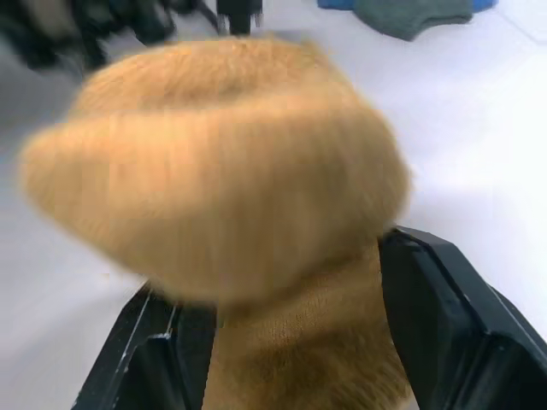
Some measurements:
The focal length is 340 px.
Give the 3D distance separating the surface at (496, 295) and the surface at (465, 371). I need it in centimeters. Close to 1.6 cm.
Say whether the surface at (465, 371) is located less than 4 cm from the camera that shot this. no
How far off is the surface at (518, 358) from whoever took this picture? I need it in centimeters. Looks like 5.7 cm.
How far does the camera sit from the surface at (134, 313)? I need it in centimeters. I'd say 6.5 cm.
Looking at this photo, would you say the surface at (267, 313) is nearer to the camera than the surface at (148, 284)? no
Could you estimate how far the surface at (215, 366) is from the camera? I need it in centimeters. Somewhere near 8.9 cm.
